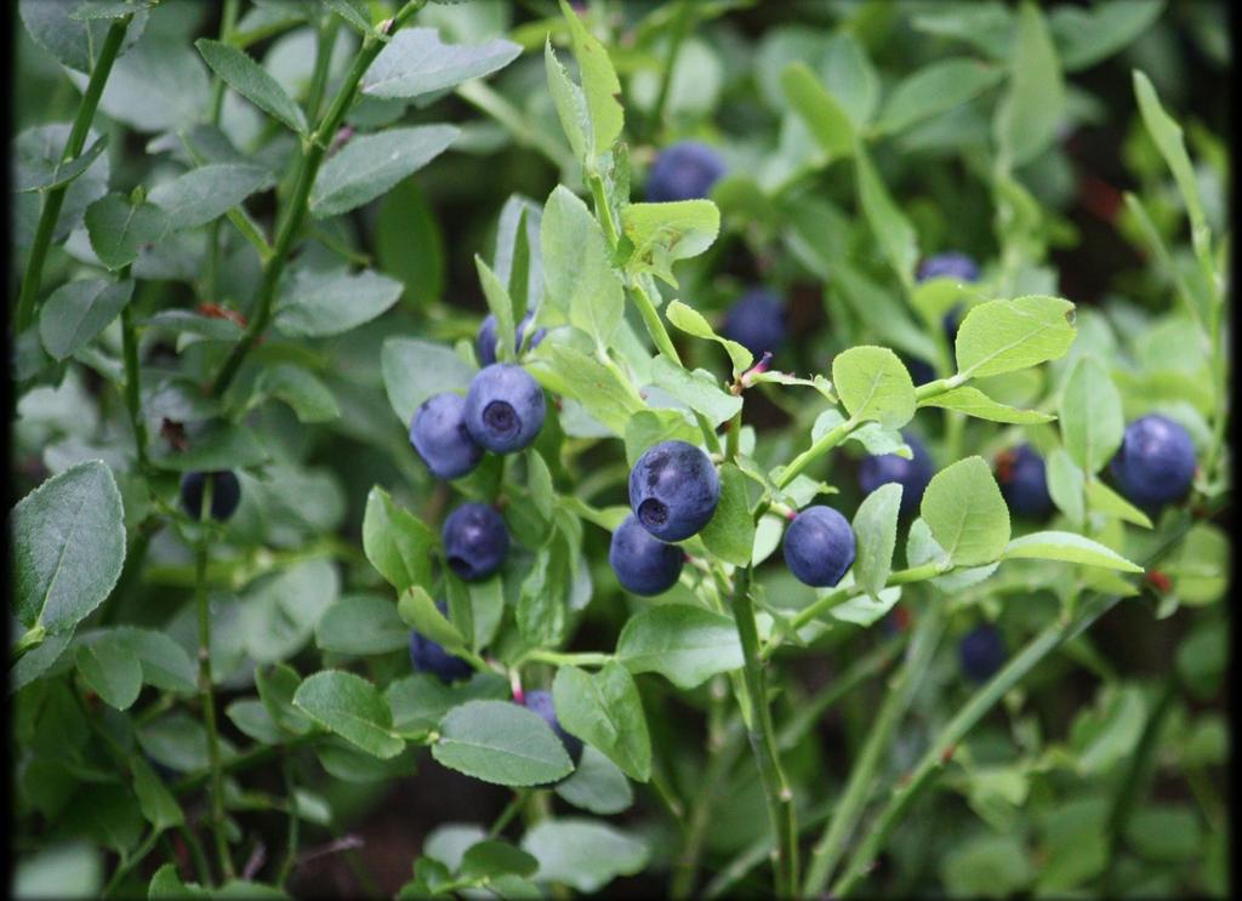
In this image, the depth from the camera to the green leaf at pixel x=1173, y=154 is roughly 19.9 cm.
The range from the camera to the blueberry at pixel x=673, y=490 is 16.3 cm.
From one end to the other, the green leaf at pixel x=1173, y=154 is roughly 1.8 cm.
